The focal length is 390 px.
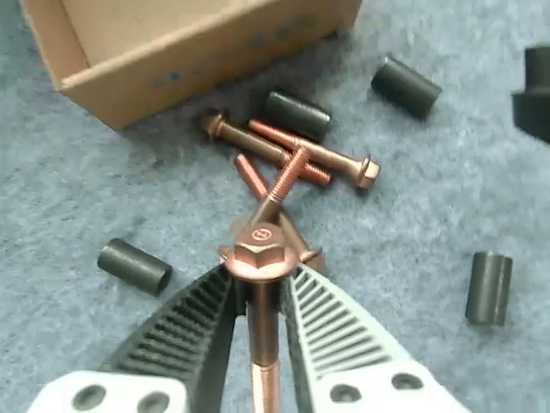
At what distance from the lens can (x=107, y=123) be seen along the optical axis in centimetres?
20.4

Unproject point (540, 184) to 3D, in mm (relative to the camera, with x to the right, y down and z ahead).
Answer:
(144, -12, 211)

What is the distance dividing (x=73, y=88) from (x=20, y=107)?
0.084 m

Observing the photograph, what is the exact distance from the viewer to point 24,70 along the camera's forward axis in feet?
0.744

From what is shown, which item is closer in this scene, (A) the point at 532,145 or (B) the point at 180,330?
(B) the point at 180,330

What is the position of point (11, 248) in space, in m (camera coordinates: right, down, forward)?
(-0.145, 0.023, 0.214)

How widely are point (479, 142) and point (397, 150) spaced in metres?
0.045

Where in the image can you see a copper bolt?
(259, 255)

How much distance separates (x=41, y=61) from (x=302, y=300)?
8.61 inches

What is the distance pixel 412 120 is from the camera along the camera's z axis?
0.217m

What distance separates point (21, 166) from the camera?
220mm

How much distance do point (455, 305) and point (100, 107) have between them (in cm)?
20.5

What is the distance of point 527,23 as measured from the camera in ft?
0.725

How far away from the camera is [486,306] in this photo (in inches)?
7.54

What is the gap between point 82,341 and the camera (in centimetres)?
20.6

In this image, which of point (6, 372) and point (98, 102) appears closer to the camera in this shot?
point (98, 102)

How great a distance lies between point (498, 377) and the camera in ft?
0.651

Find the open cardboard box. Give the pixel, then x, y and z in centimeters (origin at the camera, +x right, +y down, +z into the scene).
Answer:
[172, 59], at (-4.6, -6.6, 17.5)

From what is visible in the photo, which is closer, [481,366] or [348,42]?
[481,366]
